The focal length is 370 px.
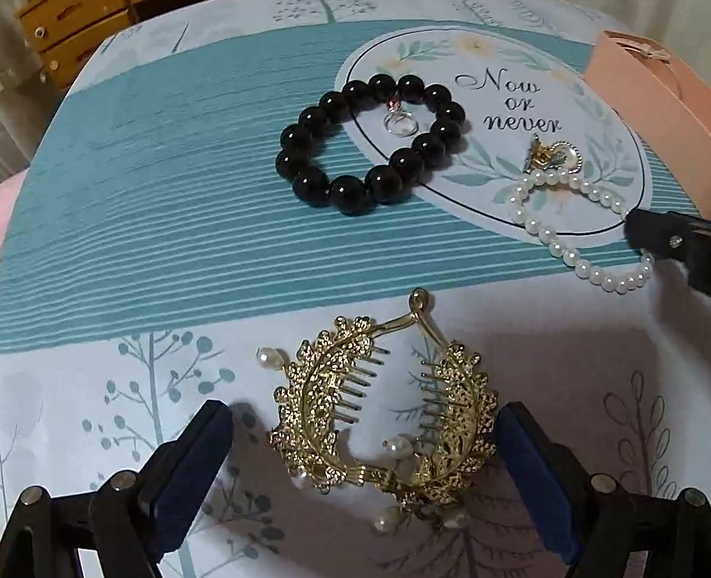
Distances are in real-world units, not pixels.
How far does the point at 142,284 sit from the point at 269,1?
0.949 feet

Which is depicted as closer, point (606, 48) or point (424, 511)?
point (424, 511)

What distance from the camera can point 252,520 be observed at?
0.101m

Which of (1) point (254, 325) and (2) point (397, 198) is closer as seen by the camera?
(1) point (254, 325)

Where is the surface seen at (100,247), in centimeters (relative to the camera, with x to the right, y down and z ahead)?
(-12.4, -2.2, 14.6)

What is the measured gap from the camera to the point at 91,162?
6.76 inches

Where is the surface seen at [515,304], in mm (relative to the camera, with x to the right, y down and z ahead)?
(62, 5, 132)

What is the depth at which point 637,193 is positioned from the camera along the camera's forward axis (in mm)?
159

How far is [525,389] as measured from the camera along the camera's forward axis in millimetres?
119

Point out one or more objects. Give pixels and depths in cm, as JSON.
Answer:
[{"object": "gold comb", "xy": [386, 422], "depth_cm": 11.5}, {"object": "printed cloth", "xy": [154, 214], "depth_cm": 15.2}]

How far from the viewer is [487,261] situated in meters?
0.140

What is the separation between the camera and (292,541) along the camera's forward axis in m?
0.099

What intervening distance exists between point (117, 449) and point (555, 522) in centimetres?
14.7

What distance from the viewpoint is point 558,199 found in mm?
154

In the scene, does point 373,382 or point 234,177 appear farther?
point 234,177

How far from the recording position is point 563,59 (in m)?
0.219

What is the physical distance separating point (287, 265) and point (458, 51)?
0.196m

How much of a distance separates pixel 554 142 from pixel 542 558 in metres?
0.201
